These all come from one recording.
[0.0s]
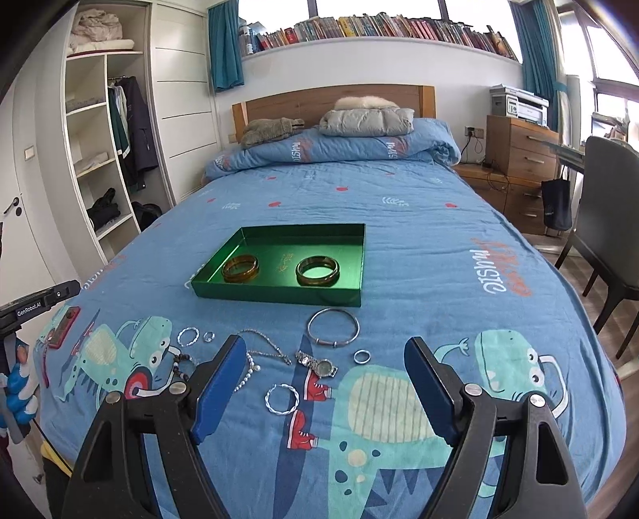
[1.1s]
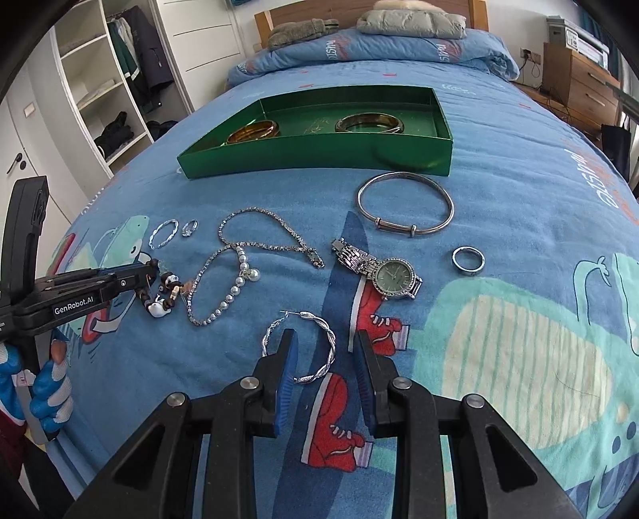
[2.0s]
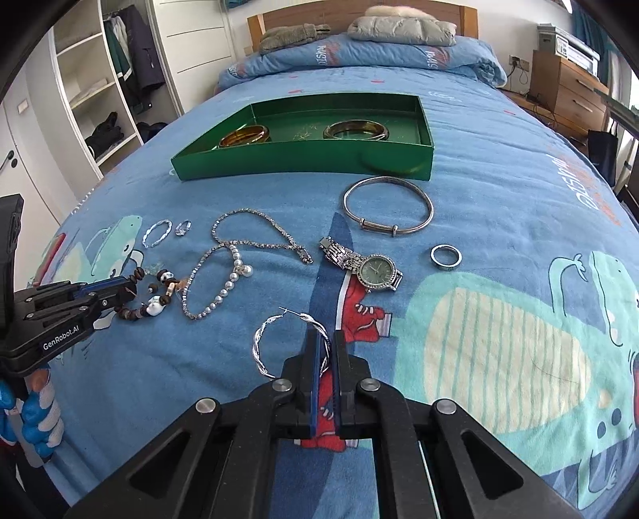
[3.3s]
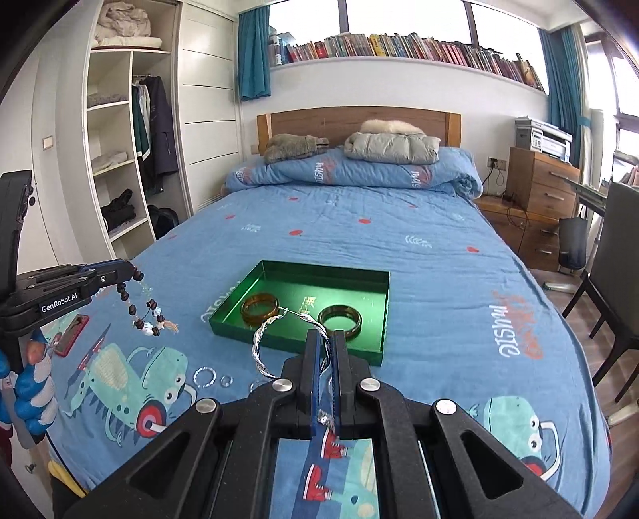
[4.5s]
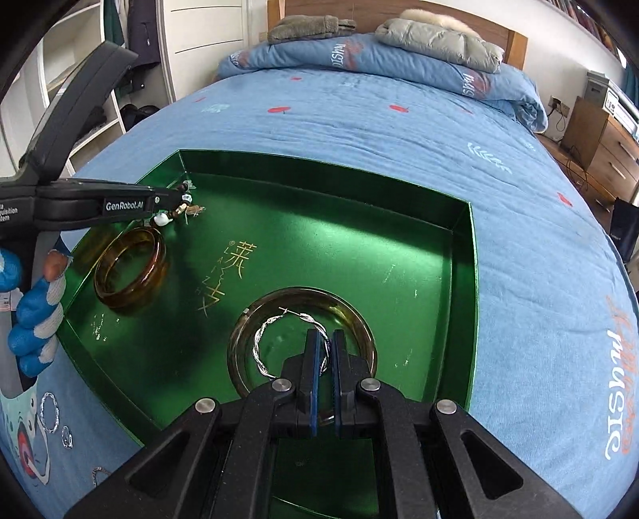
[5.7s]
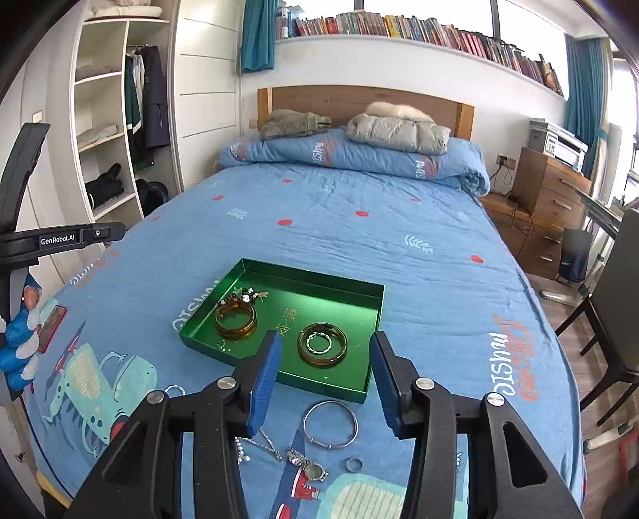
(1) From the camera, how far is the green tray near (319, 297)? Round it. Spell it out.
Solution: forty-six centimetres
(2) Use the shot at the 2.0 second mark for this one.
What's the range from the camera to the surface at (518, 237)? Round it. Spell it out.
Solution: fifteen centimetres
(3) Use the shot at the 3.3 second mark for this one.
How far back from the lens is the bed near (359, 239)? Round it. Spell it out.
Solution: seventy-three centimetres
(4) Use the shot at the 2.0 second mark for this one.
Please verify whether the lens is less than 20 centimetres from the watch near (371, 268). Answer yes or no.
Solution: yes
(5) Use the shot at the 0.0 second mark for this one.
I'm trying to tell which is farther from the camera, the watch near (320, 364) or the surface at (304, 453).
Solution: the watch near (320, 364)
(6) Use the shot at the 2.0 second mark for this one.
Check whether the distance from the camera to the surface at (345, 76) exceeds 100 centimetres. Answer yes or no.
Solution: no
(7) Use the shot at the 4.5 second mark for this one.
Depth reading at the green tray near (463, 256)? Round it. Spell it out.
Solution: fifteen centimetres
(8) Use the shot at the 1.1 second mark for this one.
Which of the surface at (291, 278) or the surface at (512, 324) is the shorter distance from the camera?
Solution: the surface at (512, 324)
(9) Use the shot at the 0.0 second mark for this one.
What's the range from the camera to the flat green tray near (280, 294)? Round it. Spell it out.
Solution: thirty-seven centimetres
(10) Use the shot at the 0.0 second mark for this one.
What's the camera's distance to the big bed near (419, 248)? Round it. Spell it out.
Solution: forty-eight centimetres
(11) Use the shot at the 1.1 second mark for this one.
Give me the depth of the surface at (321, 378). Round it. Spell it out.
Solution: eleven centimetres
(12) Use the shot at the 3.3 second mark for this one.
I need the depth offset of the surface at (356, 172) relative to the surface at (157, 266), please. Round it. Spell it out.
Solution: sixty-two centimetres
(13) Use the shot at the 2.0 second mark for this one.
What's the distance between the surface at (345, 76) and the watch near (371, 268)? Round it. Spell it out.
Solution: eighty-four centimetres
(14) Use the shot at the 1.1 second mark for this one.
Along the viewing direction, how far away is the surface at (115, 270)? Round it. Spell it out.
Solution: fourteen centimetres
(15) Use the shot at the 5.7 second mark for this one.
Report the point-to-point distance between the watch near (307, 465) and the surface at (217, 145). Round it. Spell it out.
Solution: one hundred ninety-four centimetres
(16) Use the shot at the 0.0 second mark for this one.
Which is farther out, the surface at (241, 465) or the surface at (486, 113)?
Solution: the surface at (486, 113)
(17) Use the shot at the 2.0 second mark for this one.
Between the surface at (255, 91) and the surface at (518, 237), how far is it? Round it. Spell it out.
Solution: eighty-nine centimetres
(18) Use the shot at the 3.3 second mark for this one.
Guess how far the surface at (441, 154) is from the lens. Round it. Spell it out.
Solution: one hundred twenty-two centimetres
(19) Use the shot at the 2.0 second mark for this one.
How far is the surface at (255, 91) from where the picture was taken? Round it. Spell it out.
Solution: sixty-six centimetres
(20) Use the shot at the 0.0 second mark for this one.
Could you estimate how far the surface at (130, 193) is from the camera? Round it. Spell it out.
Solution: one hundred fifteen centimetres
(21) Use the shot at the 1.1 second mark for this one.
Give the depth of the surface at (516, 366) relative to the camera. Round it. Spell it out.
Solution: nine centimetres
